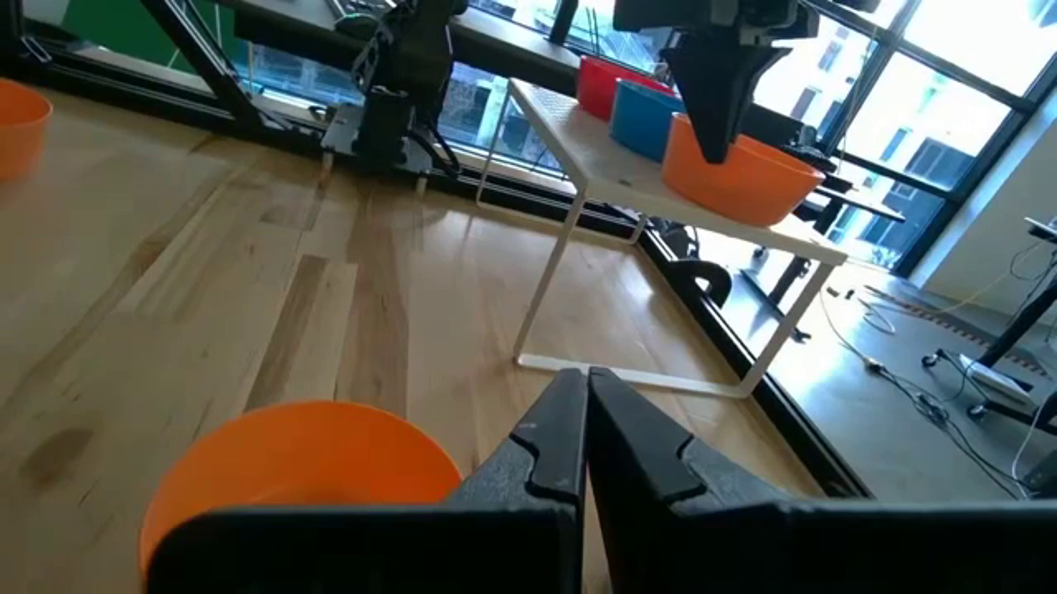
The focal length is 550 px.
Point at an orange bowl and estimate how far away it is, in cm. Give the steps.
Pixel: (753, 187)
Opposite edges: (666, 149), (800, 202)
Span in the image = √((800 − 666)² + (202 − 149)²) = 144 px
Physical span ≈ 10.2 cm
Distance from the camera = focal length × physical span / span in the image = 550 × 10.2 / 144 = 39.0 cm
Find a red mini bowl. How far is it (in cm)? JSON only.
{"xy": [600, 73], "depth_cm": 56.7}
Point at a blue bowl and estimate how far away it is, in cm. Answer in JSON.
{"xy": [644, 108], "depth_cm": 45.7}
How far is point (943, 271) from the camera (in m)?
4.19
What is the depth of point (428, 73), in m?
0.58
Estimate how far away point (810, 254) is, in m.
0.41
